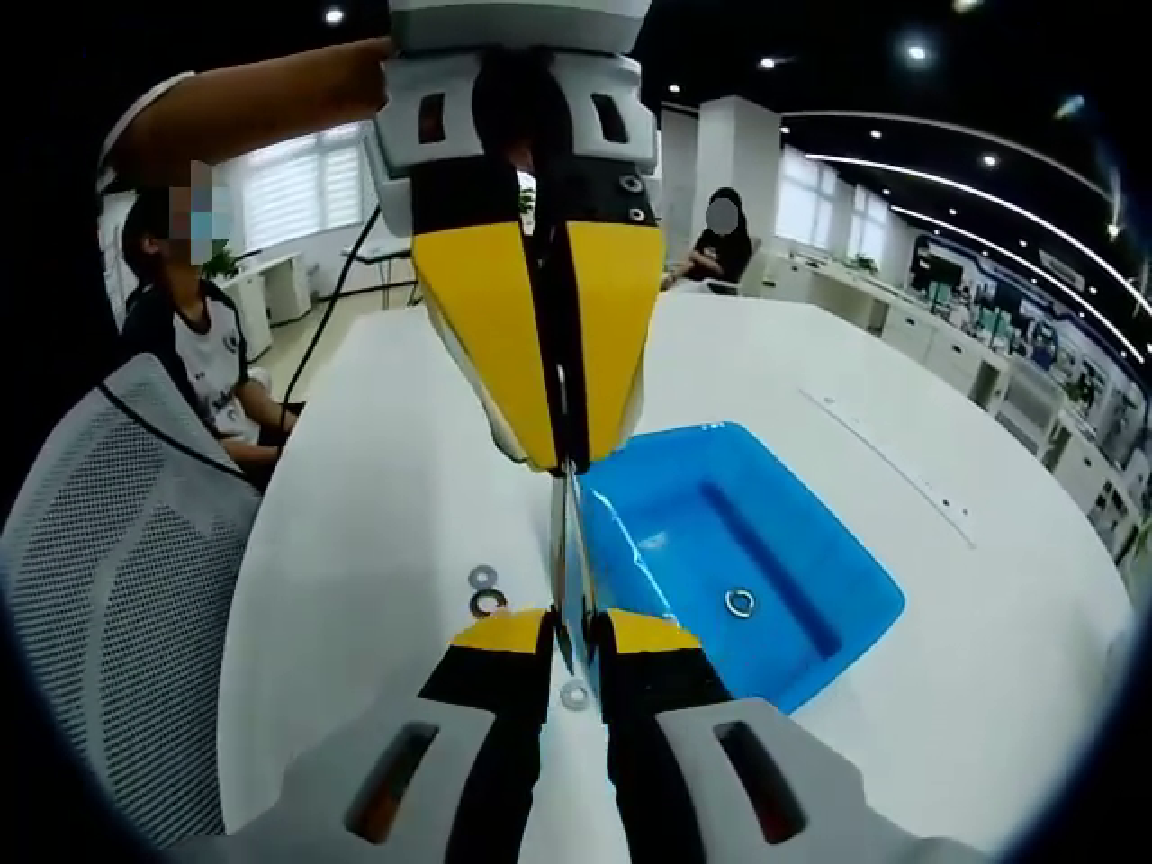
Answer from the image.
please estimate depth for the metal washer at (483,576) From the lens, the metal washer at (483,576) is about 19.6cm away.
